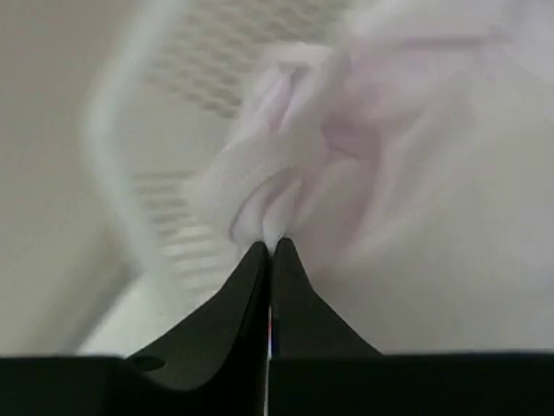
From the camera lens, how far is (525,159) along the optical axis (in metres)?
0.251

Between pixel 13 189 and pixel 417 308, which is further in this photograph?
pixel 13 189

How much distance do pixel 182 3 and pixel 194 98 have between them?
0.200ft

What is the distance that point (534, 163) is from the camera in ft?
0.817

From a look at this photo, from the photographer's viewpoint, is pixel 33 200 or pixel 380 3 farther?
pixel 33 200

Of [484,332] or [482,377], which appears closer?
[482,377]

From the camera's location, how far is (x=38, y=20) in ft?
0.914

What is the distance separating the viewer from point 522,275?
245mm

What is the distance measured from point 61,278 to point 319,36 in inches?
11.36

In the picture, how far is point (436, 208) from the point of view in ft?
0.827

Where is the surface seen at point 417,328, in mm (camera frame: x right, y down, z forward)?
(62, 53, 250)

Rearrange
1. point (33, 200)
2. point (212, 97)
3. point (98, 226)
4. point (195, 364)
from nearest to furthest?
point (195, 364), point (212, 97), point (33, 200), point (98, 226)

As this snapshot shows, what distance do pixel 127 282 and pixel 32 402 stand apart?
1.415ft

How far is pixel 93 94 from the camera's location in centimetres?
33.4

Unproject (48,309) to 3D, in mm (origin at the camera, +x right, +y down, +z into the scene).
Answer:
(-196, 87, 496)

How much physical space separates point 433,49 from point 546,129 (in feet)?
0.215

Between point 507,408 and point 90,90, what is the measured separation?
0.332 metres

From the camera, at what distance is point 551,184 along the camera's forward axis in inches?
9.65

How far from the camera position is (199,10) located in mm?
301

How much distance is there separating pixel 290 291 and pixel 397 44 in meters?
0.206

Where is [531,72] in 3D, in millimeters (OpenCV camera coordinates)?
(118, -63, 257)

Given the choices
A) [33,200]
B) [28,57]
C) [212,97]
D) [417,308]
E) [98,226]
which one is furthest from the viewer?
[98,226]

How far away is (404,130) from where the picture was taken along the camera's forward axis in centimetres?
25.9
